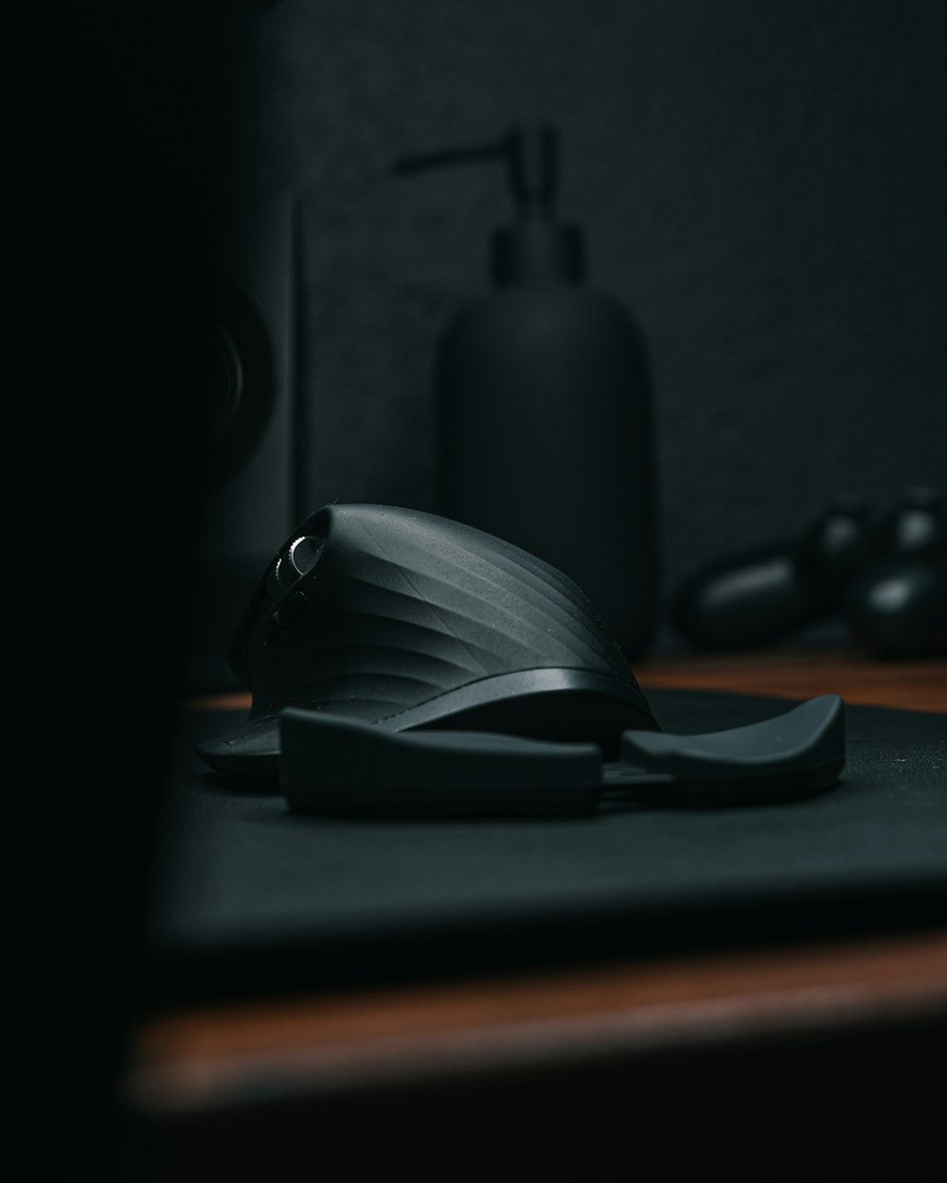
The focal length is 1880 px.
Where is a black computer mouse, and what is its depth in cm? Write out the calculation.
Pixel: (420, 639)
Edge pixels: (240, 625), (623, 657)
Size in the image = √((623 - 240)² + (657 - 625)²) = 384 px
True size ≈ 8.8 cm
Depth = focal length × true size / size in the image = 1880 × 8.8 / 384 = 43.1 cm
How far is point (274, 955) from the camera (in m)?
0.33
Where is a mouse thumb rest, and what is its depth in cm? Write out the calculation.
Pixel: (554, 770)
Edge pixels: (279, 775), (843, 761)
Size in the image = √((843 - 279)² + (775 - 761)²) = 564 px
True size ≈ 11.7 cm
Depth = focal length × true size / size in the image = 1880 × 11.7 / 564 = 39.0 cm
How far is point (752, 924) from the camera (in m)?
0.34
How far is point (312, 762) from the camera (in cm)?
39.3
